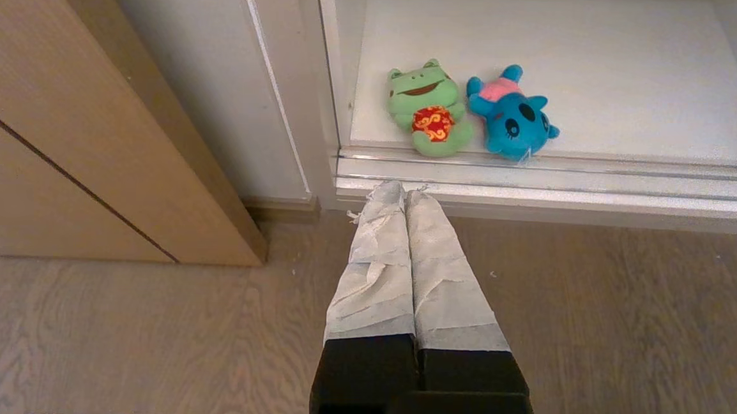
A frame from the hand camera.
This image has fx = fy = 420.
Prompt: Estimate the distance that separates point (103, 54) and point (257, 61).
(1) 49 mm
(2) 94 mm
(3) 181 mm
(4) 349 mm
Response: (3)

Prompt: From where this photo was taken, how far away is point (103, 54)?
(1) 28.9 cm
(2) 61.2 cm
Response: (1)

